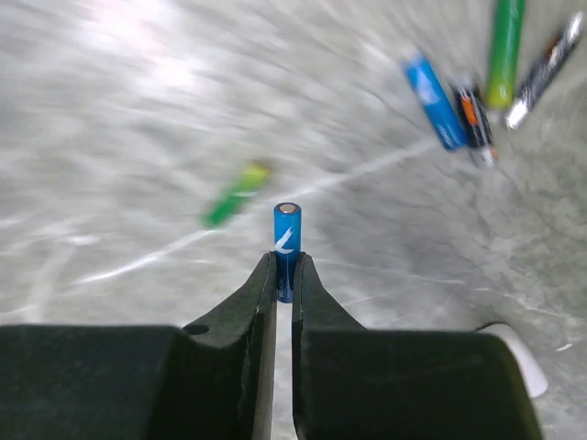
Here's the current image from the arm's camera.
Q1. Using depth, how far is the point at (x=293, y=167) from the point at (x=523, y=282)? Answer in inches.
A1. ~5.6 in.

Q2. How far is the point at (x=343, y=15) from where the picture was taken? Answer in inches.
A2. ~5.8 in.

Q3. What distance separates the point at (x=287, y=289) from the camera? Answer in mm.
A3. ~104 mm.

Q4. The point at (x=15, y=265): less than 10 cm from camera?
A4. Nope.

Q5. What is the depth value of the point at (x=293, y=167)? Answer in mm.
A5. ~176 mm.

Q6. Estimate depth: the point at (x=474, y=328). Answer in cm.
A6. ~21.5 cm.

